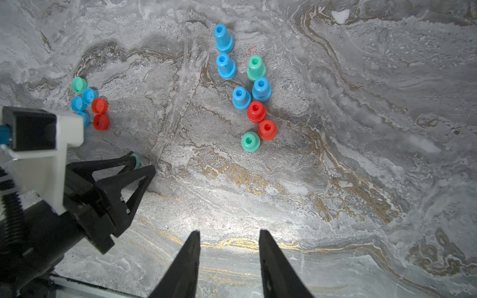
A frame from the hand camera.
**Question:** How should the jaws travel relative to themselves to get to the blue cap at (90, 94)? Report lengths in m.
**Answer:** Left 0.253 m, then up 0.031 m, then forward 0.238 m.

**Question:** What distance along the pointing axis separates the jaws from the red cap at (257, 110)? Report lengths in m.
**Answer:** ~0.149 m.

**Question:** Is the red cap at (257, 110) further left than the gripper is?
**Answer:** No.

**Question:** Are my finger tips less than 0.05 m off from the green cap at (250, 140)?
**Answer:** No.

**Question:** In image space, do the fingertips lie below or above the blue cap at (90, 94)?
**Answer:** Below.

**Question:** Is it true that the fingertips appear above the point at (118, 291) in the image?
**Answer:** Yes.

